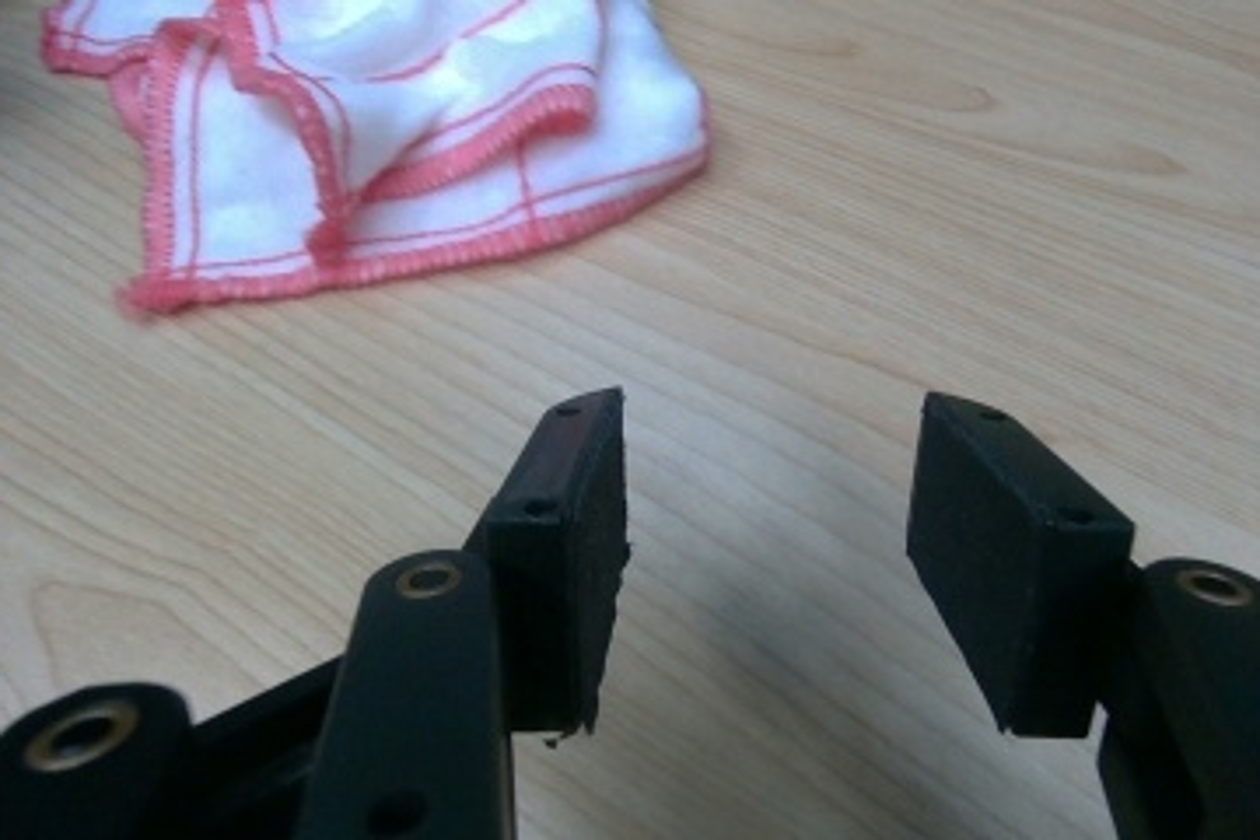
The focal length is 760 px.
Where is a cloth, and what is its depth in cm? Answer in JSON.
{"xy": [376, 131], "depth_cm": 17.0}
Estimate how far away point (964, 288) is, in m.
0.174
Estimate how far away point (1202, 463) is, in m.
0.151
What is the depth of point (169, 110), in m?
0.181
